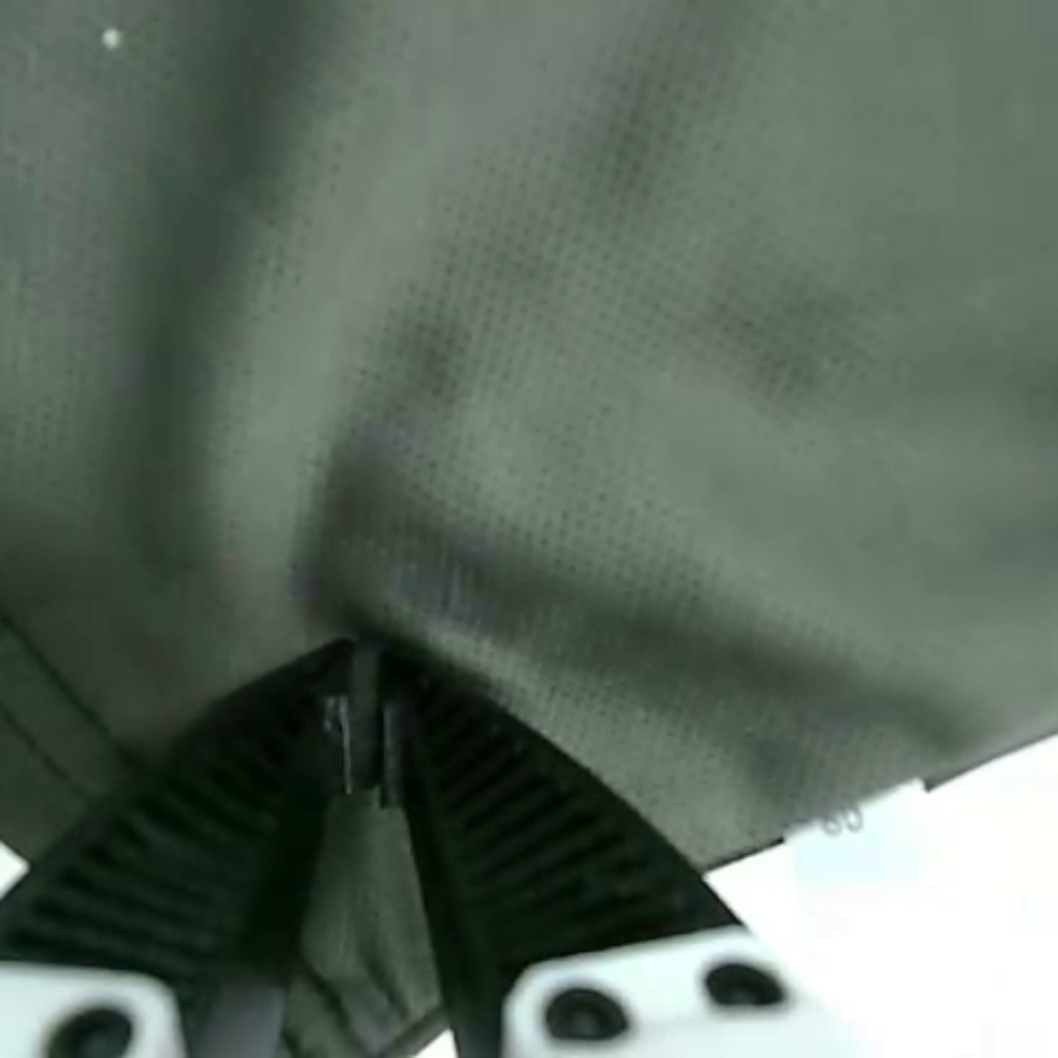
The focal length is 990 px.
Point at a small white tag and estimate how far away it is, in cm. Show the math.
Location: (860, 847)
Edge pixels: (795, 873), (914, 826)
Apparent span = sqrt((914 - 795)^2 + (873 - 826)^2) = 128 px
Actual span ≈ 1.7 cm
Distance from the camera = focal length * actual span / apparent span = 990 * 1.7 / 128 = 13.1 cm
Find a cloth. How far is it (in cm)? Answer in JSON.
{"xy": [640, 358], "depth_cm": 11.2}
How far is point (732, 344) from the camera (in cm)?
11.3
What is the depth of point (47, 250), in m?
0.11
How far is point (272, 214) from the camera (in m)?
0.10
